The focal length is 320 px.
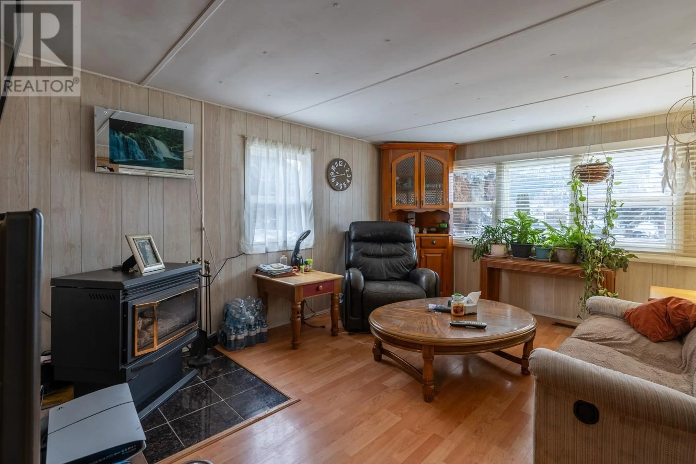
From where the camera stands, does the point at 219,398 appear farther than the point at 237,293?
No

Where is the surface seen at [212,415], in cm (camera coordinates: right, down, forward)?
(-83, 112, 194)

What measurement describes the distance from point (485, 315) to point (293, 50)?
91.9 inches

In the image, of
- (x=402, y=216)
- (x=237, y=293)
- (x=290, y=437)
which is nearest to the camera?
(x=290, y=437)

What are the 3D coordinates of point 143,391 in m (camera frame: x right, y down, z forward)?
(-1.30, 1.01, 2.02)

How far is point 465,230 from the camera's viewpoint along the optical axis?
4.66m

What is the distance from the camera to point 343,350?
2.88 metres

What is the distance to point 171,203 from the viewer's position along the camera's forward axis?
2725 millimetres

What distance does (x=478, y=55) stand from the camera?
205 cm

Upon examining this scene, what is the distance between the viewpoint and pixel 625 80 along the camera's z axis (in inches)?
94.8

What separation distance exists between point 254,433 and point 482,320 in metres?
1.71

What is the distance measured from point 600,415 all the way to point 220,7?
97.2 inches

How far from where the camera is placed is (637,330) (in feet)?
6.72

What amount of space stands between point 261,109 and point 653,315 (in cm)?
345

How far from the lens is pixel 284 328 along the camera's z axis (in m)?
3.48

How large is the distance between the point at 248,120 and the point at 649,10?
9.83ft

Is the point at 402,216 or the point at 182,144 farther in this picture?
the point at 402,216

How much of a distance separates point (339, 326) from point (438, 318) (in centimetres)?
145

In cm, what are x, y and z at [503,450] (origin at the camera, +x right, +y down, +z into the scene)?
(81, 114, 167)

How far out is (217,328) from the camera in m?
3.04

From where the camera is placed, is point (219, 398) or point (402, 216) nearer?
point (219, 398)

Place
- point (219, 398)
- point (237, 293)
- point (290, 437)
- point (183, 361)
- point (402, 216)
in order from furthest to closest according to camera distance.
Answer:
point (402, 216) > point (237, 293) > point (183, 361) > point (219, 398) > point (290, 437)

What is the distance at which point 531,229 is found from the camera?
397 cm
